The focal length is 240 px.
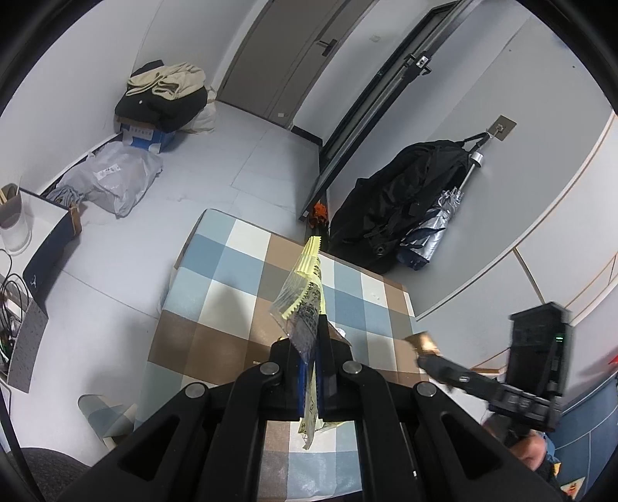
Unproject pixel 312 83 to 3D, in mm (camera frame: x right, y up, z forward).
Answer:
(43, 1710, 1798)

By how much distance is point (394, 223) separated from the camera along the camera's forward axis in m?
0.54

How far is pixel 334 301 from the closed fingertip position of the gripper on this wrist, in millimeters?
249

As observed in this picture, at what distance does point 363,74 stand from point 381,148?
57.38 inches

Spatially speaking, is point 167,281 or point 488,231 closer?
point 488,231

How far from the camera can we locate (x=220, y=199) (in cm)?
101.4

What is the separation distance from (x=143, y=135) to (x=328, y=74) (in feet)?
5.73

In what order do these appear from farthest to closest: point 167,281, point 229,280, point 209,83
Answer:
point 209,83 → point 167,281 → point 229,280

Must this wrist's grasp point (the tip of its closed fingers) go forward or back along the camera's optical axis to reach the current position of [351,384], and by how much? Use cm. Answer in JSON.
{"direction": "back", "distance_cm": 5.9}

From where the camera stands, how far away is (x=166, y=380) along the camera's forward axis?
0.604 ft

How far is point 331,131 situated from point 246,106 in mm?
909

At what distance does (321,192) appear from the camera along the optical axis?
1082mm

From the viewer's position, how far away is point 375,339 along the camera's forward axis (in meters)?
0.37

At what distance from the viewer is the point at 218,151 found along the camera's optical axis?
1.26 metres

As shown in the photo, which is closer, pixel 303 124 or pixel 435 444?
pixel 435 444

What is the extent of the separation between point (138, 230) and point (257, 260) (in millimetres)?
652

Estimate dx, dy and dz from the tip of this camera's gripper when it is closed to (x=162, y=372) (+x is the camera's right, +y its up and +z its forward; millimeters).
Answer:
(-144, -73, 55)

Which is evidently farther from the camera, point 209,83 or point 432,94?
point 209,83

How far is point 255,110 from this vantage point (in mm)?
1997

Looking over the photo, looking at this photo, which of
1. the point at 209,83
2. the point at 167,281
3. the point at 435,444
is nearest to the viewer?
the point at 435,444

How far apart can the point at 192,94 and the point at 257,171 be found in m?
0.62

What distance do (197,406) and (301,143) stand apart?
7.558 ft

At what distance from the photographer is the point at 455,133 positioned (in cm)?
54.6

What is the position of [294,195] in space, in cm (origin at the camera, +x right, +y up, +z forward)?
(-8.2, 40.2, 135.7)

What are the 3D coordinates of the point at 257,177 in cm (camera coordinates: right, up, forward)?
(-28.9, 49.7, 129.0)

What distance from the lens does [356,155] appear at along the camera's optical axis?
1.21 metres

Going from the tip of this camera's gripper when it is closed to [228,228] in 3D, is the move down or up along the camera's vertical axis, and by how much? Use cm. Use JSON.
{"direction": "up", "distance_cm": 8.9}
